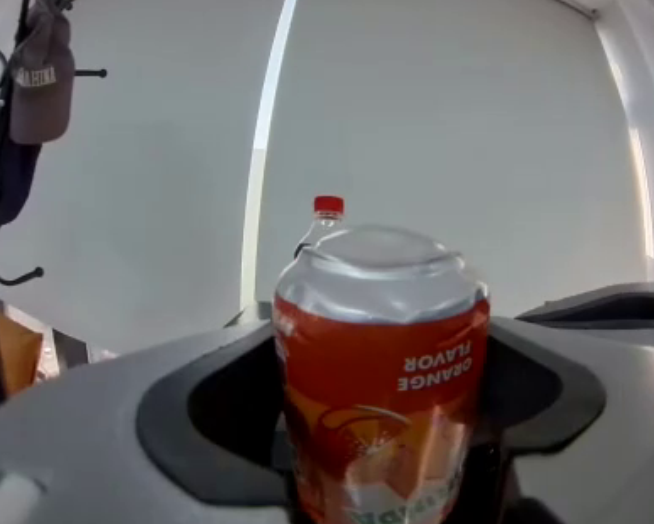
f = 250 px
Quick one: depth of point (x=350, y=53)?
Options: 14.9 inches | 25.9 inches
25.9 inches
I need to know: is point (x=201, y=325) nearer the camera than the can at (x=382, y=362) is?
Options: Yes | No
No
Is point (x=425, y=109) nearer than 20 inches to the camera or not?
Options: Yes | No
No
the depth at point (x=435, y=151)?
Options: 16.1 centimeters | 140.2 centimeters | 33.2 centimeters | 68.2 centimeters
68.2 centimeters
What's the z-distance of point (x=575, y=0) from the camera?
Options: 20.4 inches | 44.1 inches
20.4 inches
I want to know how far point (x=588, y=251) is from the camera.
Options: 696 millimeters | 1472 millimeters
696 millimeters
